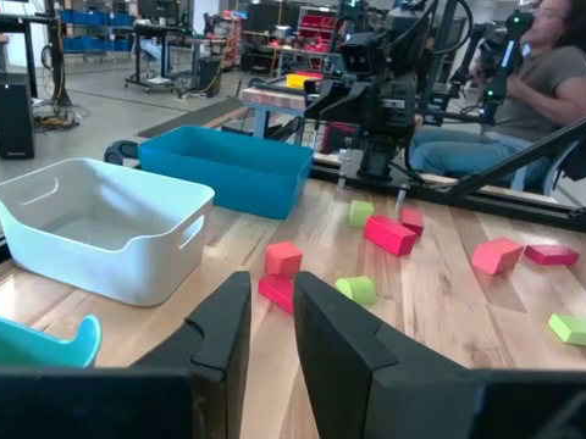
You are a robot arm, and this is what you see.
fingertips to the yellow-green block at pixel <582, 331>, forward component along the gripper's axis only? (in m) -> 0.227 meters
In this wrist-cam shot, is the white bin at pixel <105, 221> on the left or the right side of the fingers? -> left
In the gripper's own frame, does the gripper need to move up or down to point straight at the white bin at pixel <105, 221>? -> down
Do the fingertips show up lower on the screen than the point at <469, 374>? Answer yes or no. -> no
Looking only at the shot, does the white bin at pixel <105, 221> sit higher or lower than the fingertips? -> higher
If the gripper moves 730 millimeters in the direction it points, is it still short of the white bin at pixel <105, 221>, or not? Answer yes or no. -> no
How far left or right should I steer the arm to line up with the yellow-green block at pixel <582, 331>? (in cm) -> 32.1 centimeters to the right
